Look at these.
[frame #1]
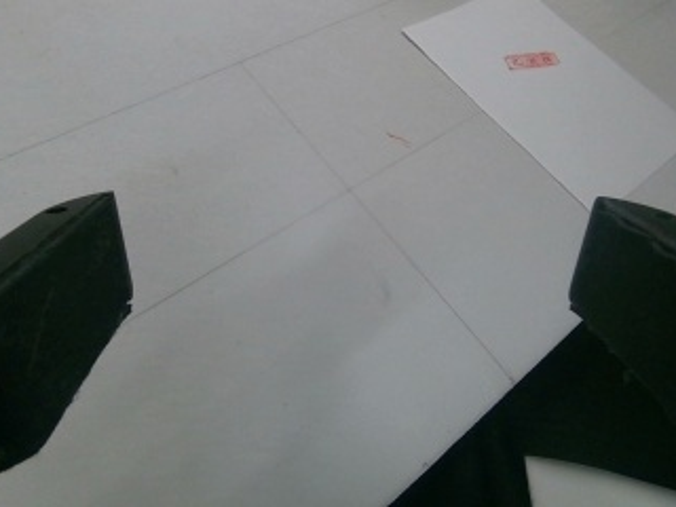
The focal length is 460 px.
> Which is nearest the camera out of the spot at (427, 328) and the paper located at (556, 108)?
Between the paper located at (556, 108) and the spot at (427, 328), the nearer to the camera turns out to be the spot at (427, 328).
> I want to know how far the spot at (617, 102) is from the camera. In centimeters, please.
From where the picture was taken, the spot at (617, 102) is about 27.3cm away.
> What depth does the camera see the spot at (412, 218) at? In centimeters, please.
The estimated depth of the spot at (412, 218) from the camera is 21.1cm.
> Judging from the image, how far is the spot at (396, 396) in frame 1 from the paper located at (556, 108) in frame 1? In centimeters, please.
In the real scene, the spot at (396, 396) in frame 1 and the paper located at (556, 108) in frame 1 are separated by 18.9cm, point to point.
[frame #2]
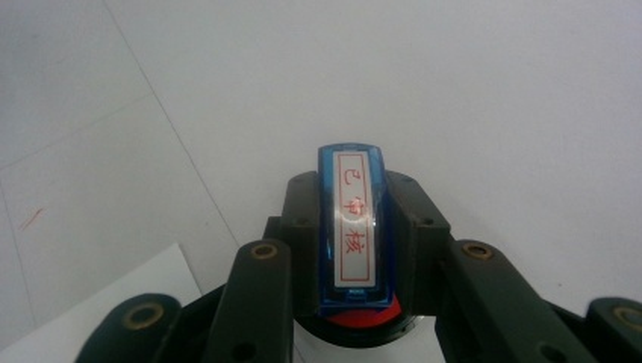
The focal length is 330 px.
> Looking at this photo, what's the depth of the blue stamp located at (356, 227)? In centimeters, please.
The blue stamp located at (356, 227) sits 7.6cm from the camera.
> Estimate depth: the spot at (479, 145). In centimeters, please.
Looking through the camera, the spot at (479, 145) is about 17.0cm away.
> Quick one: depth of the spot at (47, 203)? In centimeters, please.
The camera is separated from the spot at (47, 203) by 16.9cm.
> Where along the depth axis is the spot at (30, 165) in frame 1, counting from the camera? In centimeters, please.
The spot at (30, 165) in frame 1 has a depth from the camera of 18.8cm.
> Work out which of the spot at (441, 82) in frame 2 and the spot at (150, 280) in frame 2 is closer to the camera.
Measured from the camera, the closer of the spot at (441, 82) in frame 2 and the spot at (150, 280) in frame 2 is the spot at (150, 280) in frame 2.
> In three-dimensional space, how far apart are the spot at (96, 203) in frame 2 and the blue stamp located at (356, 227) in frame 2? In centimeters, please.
Going straight from the spot at (96, 203) in frame 2 to the blue stamp located at (356, 227) in frame 2 covers 15.4cm.
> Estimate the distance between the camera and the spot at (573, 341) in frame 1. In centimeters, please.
The photo places the spot at (573, 341) in frame 1 at a depth of 20.4cm.
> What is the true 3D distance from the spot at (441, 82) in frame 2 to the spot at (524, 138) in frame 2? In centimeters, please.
The Euclidean distance from the spot at (441, 82) in frame 2 to the spot at (524, 138) in frame 2 measures 5.4cm.
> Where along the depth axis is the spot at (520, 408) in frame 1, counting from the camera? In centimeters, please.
Relative to the camera, the spot at (520, 408) in frame 1 sits at a depth of 18.6cm.
